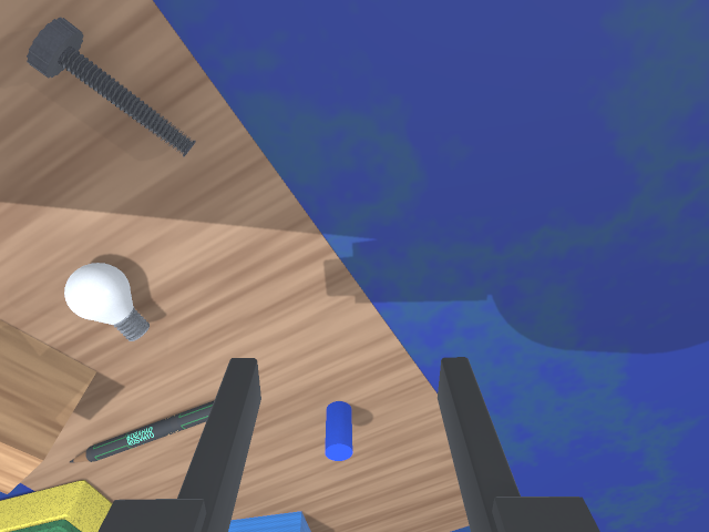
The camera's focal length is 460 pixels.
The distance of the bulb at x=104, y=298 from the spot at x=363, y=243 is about 11 centimeters.
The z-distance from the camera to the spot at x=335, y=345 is 24 centimeters.
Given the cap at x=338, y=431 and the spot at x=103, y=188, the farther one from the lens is the cap at x=338, y=431.
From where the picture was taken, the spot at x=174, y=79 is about 17 centimeters away.
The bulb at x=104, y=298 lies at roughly 19 centimeters from the camera.
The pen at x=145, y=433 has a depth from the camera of 26 centimeters.
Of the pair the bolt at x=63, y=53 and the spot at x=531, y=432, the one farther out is the spot at x=531, y=432.
